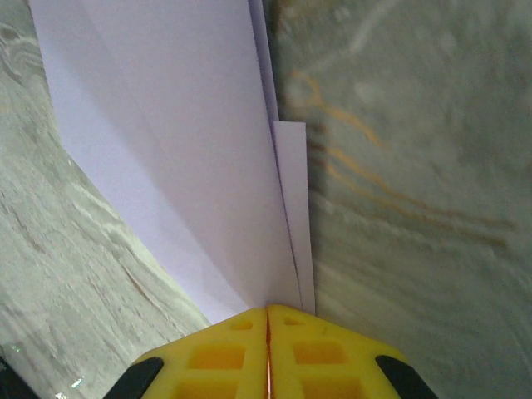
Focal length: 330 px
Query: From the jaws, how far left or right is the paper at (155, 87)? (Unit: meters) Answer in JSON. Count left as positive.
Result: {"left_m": 0.033}
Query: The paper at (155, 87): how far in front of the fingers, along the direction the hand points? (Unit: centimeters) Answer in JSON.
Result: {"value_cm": 2.7}
